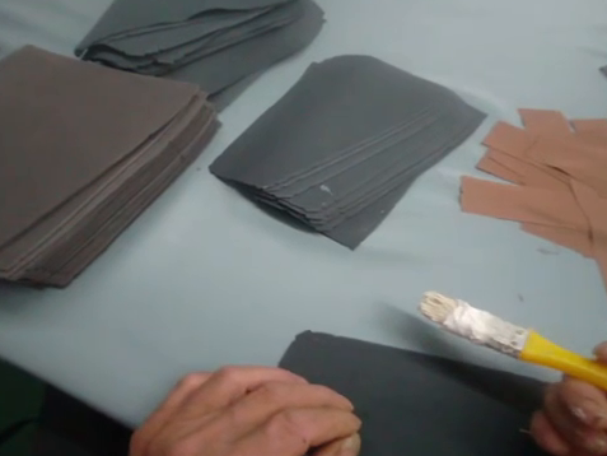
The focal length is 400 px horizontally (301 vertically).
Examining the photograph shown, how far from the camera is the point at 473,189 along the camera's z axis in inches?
13.21

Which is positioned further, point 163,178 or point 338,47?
point 338,47

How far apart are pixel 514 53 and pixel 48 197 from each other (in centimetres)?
52.1

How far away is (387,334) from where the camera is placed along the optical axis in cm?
25.9

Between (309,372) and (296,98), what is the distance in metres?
0.297

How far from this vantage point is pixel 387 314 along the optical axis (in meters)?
0.265

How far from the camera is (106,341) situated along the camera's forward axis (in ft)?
0.788

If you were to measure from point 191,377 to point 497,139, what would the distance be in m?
0.358

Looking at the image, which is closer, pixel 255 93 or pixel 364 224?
pixel 364 224

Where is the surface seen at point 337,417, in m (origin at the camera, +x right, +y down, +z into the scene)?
(0.017, 0.124, 0.201)

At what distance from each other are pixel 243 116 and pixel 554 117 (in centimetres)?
30.9

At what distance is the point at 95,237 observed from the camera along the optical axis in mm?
256

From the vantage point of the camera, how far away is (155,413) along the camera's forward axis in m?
0.204

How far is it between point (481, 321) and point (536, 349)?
3.1 centimetres

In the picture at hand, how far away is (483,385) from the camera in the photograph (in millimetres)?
253

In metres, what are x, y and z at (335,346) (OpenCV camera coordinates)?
(0.020, 0.098, 0.254)

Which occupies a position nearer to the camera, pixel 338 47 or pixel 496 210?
pixel 496 210

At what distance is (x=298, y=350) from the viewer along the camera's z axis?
251 mm

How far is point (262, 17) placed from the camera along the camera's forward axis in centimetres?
36.1

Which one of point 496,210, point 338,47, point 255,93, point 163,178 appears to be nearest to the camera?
point 163,178

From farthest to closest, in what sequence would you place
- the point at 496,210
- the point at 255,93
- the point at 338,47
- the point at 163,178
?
the point at 338,47
the point at 255,93
the point at 496,210
the point at 163,178

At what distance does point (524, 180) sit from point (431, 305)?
0.646ft

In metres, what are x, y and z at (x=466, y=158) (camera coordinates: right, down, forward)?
(0.143, -0.081, 0.353)
